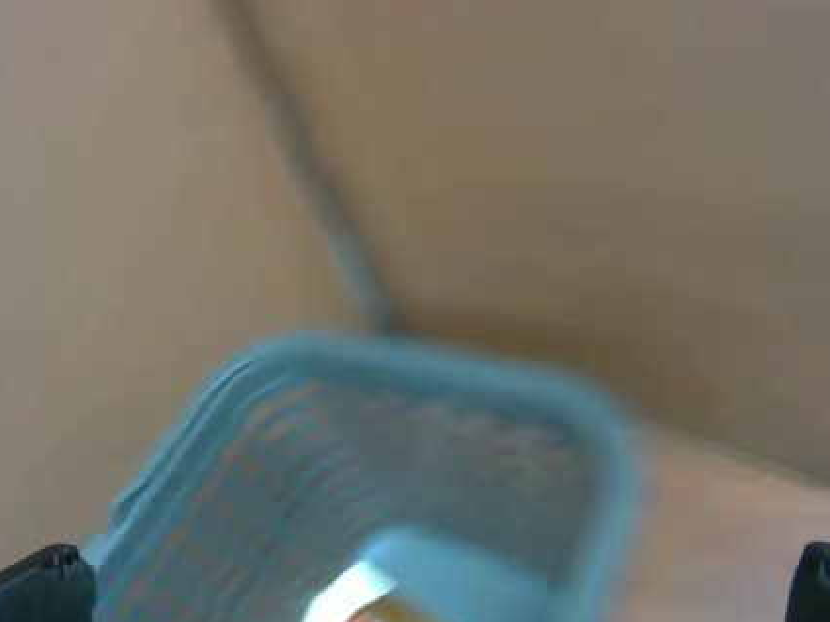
the basket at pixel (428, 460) forward offset from the gripper tips along the gripper's pointing direction ... 332 mm
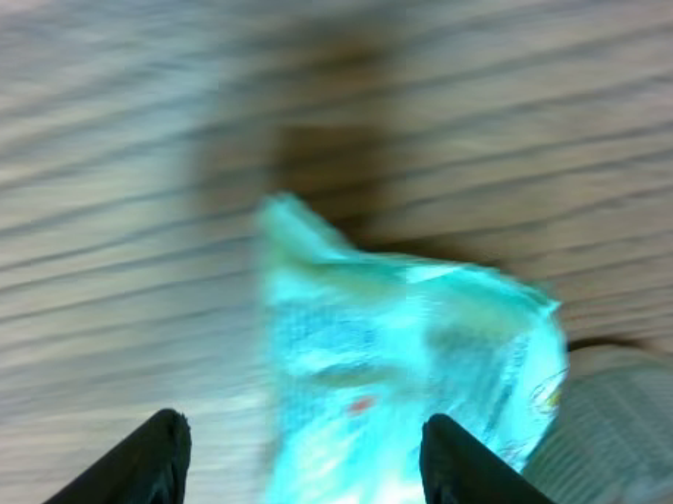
the pale green crinkled plastic packet forward offset from the gripper tips along the gripper's pointing direction ... 20 mm
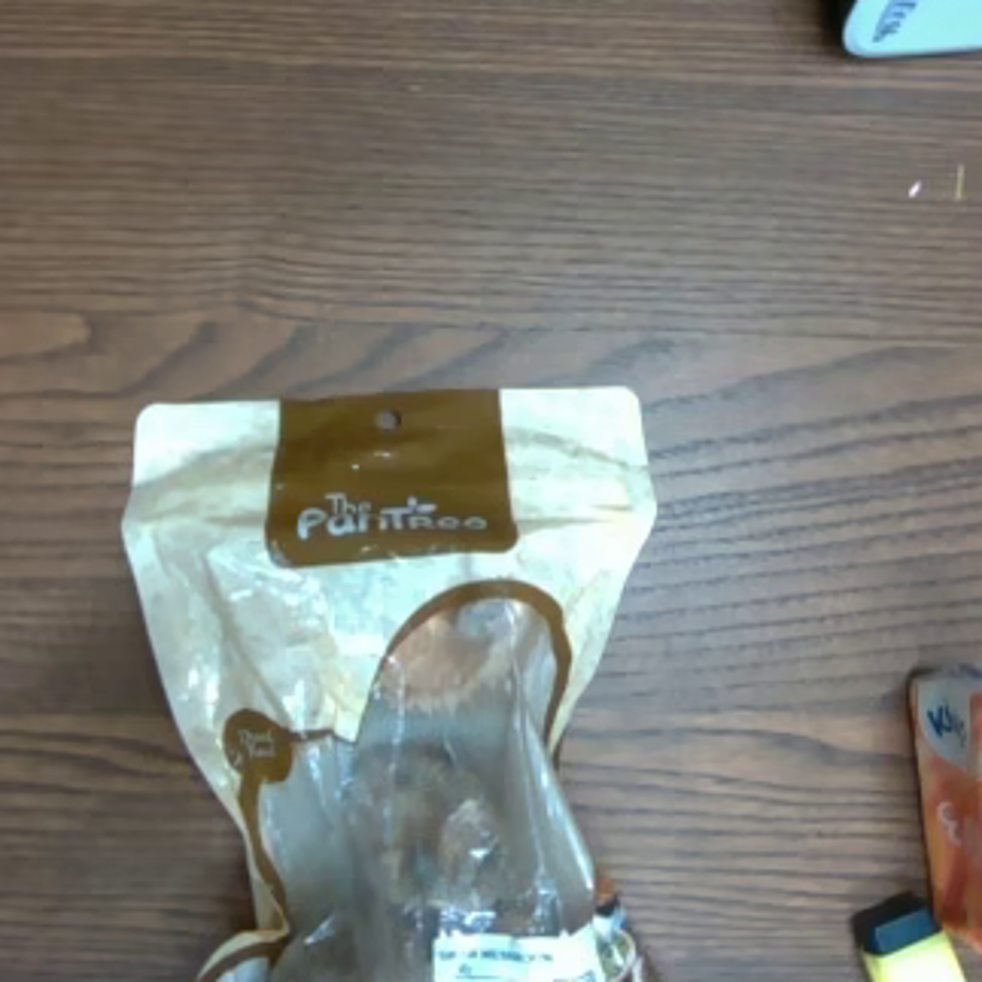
the brown snack pouch at pixel (381, 542) forward offset from the gripper tips along the gripper's pointing direction ... 165 mm
